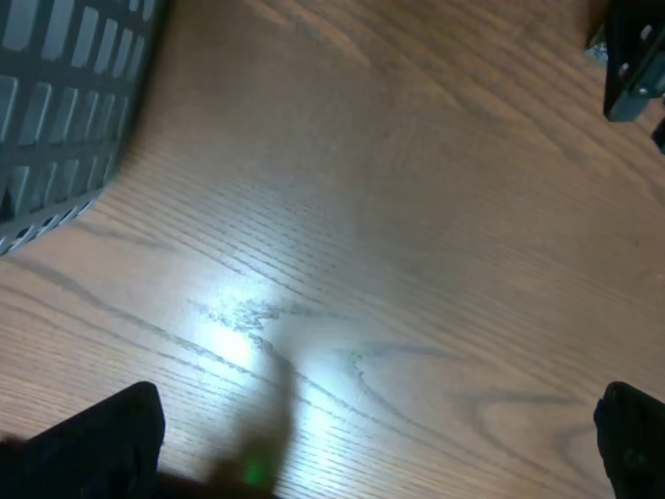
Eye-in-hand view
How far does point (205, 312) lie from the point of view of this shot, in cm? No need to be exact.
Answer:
37 cm
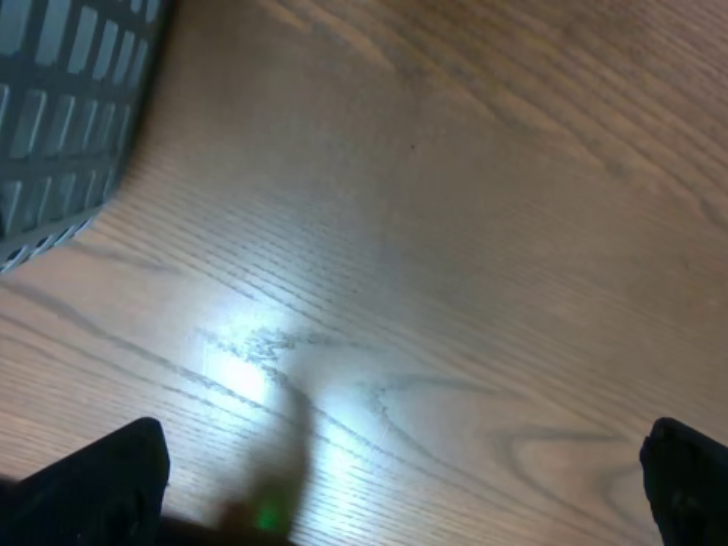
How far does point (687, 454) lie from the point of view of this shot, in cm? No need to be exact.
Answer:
8 cm
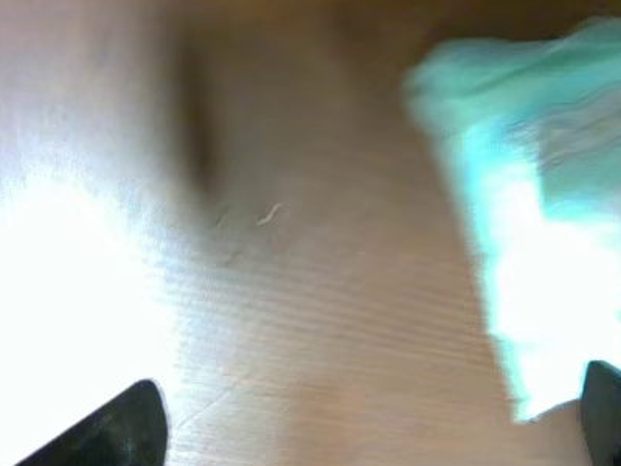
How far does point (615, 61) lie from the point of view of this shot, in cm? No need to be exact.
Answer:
14 cm
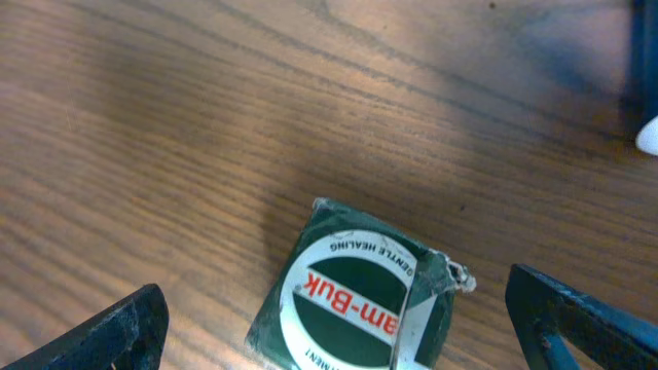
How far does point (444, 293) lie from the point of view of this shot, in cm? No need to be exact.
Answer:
11 cm
